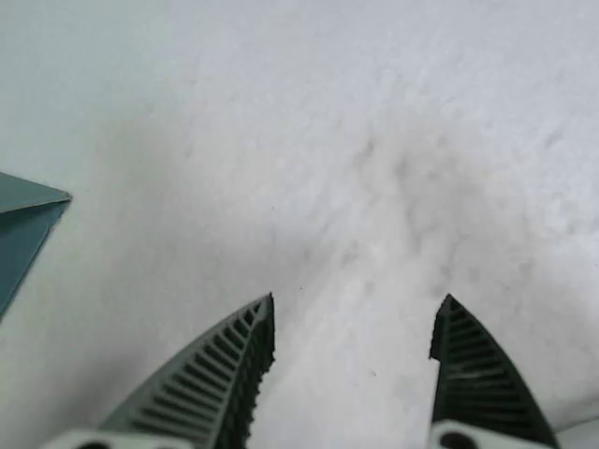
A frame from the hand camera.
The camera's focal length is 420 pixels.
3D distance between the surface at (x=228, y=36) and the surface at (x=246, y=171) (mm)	94
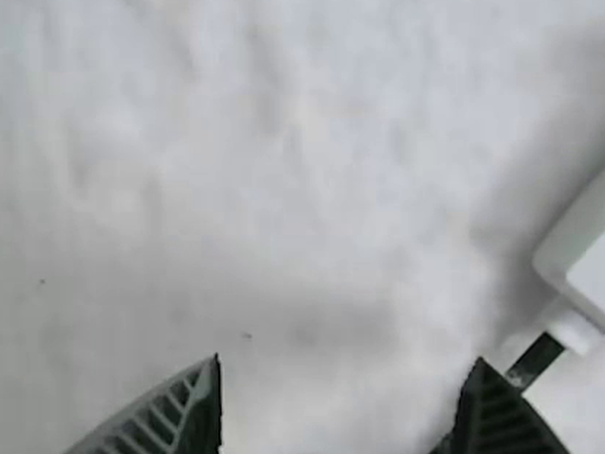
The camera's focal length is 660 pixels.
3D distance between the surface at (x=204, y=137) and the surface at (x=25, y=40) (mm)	46
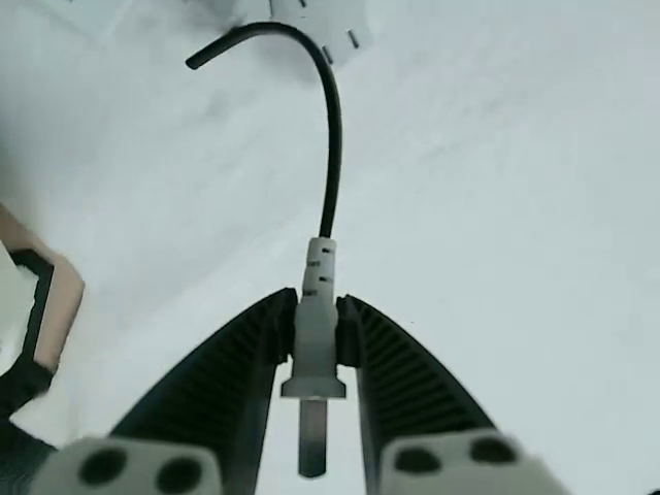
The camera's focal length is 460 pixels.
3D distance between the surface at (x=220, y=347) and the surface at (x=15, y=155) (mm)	155
